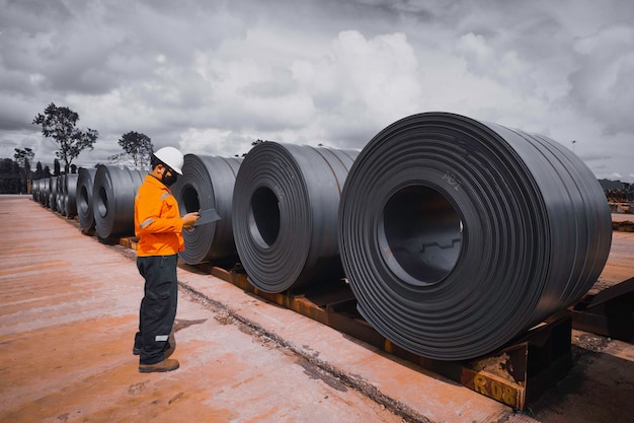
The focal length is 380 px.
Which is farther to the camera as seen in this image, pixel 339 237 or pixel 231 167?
pixel 231 167

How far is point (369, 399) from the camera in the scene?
2.47 meters

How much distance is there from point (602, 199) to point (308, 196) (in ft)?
8.02

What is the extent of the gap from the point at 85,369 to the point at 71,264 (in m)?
4.65

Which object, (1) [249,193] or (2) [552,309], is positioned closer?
(2) [552,309]

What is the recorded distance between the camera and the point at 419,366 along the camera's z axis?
2.88 meters

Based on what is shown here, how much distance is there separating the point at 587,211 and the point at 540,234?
2.13ft

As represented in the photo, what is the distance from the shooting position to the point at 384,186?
9.89 feet

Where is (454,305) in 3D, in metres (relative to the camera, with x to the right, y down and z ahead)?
(0.91, 0.62, 2.53)

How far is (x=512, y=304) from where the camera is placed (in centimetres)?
225

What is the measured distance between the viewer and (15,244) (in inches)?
348

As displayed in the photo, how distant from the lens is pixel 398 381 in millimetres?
2650

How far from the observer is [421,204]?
3354 mm

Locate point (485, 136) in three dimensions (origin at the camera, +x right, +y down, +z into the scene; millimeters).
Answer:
(1032, -459, 2346)

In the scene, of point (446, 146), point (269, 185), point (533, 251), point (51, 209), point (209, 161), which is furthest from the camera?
point (51, 209)

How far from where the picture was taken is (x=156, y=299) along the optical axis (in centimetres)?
296

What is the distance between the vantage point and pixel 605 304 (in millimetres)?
3338

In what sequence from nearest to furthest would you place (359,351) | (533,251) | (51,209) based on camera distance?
(533,251) → (359,351) → (51,209)

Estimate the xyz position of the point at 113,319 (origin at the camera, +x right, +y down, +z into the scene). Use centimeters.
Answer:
(-213, 113, 402)

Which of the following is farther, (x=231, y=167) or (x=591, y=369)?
(x=231, y=167)

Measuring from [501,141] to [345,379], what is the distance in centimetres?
187

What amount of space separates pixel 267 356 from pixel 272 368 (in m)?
0.22

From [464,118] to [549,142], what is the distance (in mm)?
1052
